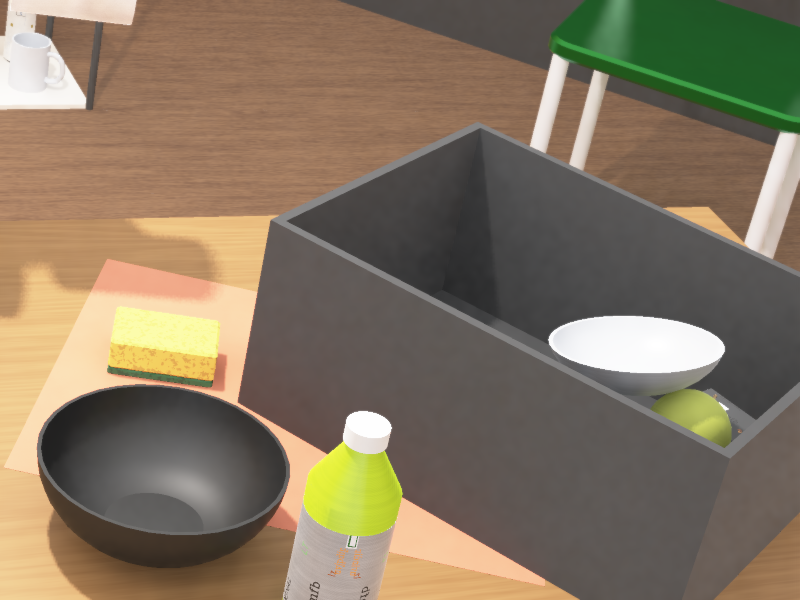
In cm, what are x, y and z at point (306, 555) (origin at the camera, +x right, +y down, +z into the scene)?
(-6.3, 17.1, 129.2)

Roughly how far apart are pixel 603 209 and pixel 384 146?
6.716ft

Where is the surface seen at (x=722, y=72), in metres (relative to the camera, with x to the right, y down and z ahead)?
(0.514, -0.363, 3.073)

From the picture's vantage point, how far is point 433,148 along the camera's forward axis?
1638mm

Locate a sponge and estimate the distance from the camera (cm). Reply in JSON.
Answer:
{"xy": [164, 347], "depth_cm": 154.7}

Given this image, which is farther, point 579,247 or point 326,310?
point 579,247

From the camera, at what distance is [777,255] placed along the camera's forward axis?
359.8cm

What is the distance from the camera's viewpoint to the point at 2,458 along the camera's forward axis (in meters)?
1.434

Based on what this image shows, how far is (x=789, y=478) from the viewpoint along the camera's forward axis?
1.490 m

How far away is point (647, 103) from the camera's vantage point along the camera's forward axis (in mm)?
4102

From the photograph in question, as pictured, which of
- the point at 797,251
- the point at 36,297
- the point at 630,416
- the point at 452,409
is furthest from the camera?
the point at 797,251

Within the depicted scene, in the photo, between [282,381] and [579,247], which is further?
[579,247]

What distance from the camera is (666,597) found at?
4.516ft

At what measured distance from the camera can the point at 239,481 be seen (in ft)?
4.679

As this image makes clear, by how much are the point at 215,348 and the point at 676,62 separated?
5.498 ft

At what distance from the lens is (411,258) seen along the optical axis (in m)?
1.691

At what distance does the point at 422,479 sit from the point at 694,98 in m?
1.663

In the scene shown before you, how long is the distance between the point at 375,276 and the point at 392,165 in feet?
0.615
